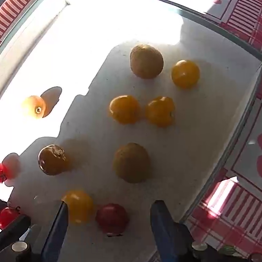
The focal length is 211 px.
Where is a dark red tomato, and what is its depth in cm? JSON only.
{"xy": [111, 218], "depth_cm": 13.4}
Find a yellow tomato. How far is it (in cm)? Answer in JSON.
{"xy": [78, 206], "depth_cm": 14.2}
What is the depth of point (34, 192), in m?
0.168
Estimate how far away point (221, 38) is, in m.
0.119
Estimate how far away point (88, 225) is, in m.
0.153
